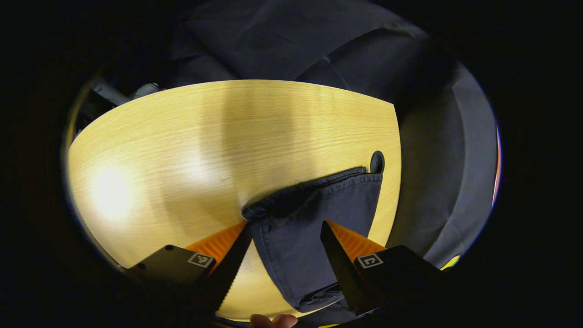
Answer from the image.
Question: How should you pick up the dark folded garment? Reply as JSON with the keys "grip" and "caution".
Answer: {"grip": "pinch several layers of the fabric together between both fingers", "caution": "lift slowly so it stays folded, and keep clear of the person's fingertip at the bottom edge"}

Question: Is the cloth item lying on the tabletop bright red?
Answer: No, it's dark, nearly black.

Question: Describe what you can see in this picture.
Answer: A fisheye view shows my two gripper fingers with orange parts reaching over a dark folded garment on a light wood-grain table, with dark fabric around it and a fingertip at the bottom edge.

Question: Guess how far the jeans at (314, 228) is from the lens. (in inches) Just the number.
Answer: 7.0

